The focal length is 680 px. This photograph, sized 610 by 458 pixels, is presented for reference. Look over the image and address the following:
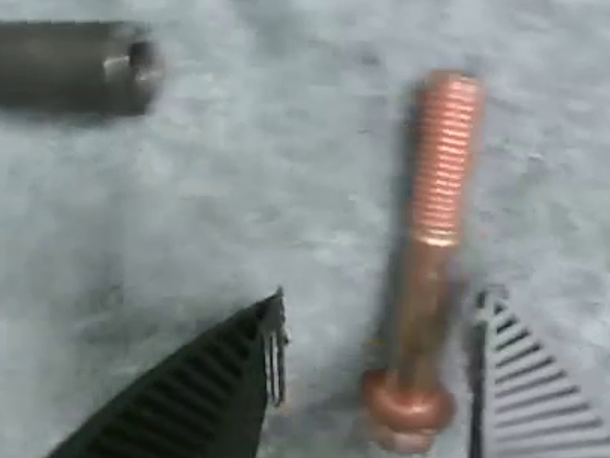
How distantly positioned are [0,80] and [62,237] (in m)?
0.040

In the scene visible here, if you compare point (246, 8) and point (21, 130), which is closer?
point (246, 8)

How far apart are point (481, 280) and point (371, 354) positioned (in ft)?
0.098

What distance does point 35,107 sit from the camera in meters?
0.136

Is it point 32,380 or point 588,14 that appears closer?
point 588,14

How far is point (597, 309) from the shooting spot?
133 millimetres

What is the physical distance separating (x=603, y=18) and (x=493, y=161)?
3.1cm

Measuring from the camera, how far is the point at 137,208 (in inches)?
5.92

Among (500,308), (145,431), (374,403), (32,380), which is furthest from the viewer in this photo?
(32,380)

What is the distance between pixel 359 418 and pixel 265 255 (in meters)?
0.044

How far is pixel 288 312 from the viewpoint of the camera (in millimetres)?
151

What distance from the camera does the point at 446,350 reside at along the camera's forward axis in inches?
5.67

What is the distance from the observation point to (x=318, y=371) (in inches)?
6.09

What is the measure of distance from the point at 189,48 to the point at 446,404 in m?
0.089

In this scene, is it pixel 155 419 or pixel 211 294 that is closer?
pixel 155 419

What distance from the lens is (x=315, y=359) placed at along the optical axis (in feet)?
0.504

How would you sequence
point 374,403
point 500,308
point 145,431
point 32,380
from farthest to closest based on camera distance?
1. point 32,380
2. point 374,403
3. point 500,308
4. point 145,431

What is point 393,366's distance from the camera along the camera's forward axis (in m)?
0.142

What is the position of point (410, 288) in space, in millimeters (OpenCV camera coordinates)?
(21, 12, 133)

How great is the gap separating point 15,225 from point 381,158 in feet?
0.289

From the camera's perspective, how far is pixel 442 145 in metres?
0.120

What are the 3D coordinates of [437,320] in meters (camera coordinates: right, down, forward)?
(0.026, 0.018, 0.134)

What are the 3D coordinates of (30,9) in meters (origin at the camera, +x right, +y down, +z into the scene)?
(-0.056, -0.045, 0.138)
